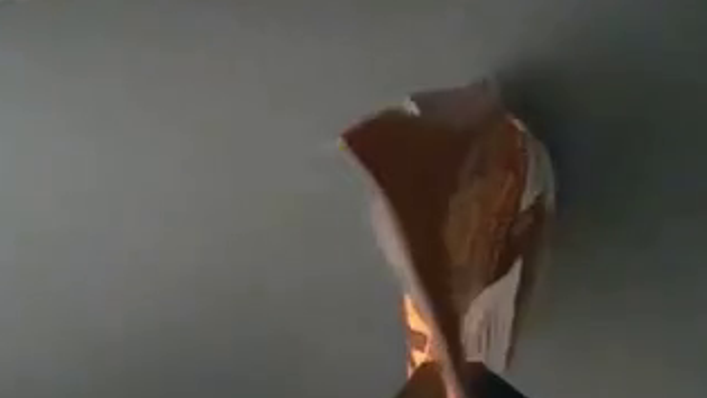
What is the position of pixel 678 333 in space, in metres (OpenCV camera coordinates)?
(0.079, 0.033, 0.171)

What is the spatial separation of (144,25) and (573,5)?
108 millimetres

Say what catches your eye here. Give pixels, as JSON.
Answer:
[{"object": "packet", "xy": [467, 205]}]

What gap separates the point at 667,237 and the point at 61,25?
0.17 metres

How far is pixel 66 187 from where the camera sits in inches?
8.58

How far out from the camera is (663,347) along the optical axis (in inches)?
6.80

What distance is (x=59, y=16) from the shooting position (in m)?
0.20

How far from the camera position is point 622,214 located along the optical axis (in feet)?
0.56

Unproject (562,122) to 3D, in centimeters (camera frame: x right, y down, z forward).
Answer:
(4.8, -1.7, 16.9)

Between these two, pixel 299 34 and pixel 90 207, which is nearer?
pixel 299 34

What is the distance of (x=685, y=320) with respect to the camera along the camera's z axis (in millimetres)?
170

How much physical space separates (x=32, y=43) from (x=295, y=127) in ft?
0.26

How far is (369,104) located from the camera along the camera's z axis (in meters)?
0.18

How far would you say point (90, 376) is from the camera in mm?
232

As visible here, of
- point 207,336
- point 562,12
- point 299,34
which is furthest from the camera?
point 207,336

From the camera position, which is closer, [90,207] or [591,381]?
[591,381]

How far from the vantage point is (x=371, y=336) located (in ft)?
0.65

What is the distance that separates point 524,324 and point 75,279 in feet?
0.45
